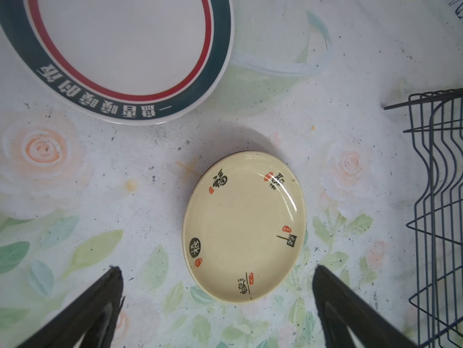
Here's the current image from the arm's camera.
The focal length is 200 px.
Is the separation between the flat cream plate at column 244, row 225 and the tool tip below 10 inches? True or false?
True.
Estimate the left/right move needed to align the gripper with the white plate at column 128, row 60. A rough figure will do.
3 inches left.
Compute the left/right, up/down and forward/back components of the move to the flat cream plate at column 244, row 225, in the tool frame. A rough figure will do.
1 inch right, 3 inches down, 4 inches forward.
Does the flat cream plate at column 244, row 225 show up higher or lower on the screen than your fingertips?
In the image, the flat cream plate at column 244, row 225 appears higher than the fingertips.
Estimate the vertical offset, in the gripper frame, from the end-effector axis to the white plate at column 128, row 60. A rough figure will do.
4 inches up.
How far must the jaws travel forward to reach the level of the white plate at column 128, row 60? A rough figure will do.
5 inches.
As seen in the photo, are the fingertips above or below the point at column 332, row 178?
In the photo, the fingertips are below the point at column 332, row 178.
